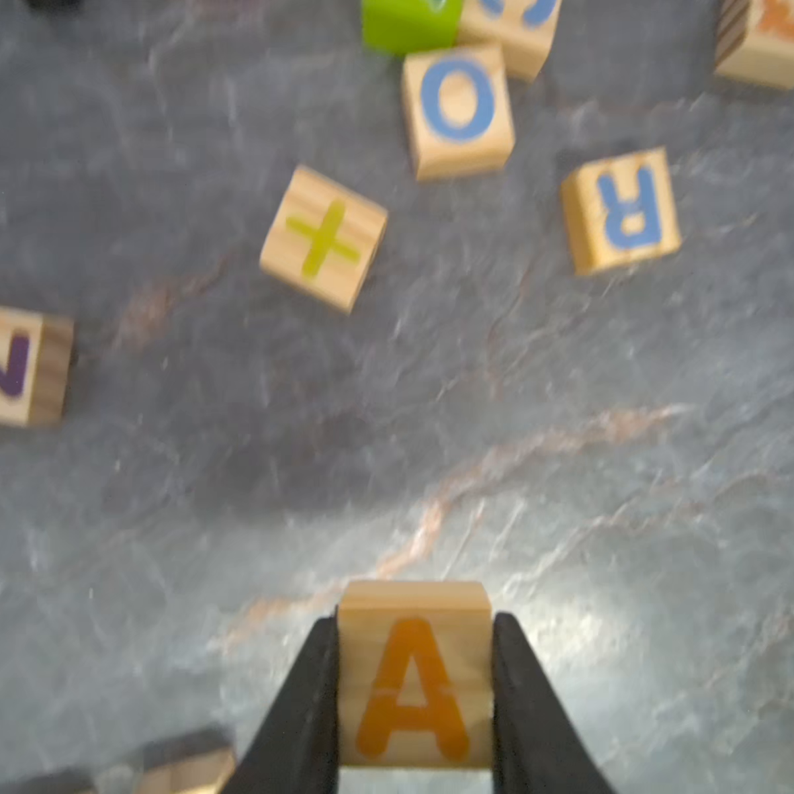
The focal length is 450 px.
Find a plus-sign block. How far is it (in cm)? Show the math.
Pixel: (324, 238)
Endpoints: (301, 290), (346, 189)
Apparent size = √((346 - 301)² + (290 - 189)²) = 111 px
True size ≈ 3.1 cm
Depth = focal length × true size / apparent size = 450 × 3.1 / 111 = 12.6 cm
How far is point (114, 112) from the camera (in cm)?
14.0
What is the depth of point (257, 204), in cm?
14.5
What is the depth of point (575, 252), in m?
0.152
